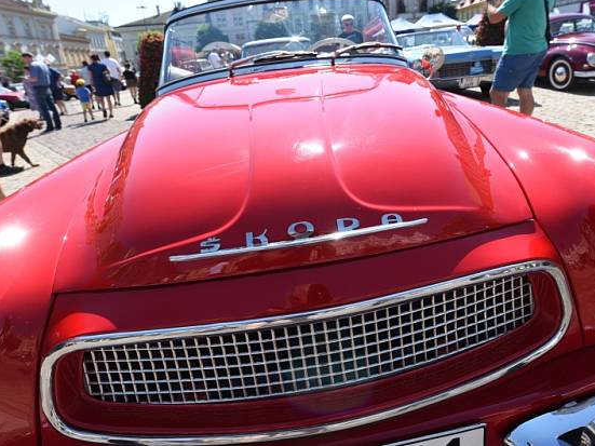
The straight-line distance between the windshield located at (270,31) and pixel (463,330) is 171.6 cm.
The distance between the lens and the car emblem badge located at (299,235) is 98.6 cm.
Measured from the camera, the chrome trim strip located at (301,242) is 97.1 cm away.
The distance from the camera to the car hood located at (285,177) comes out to 108.2 cm.
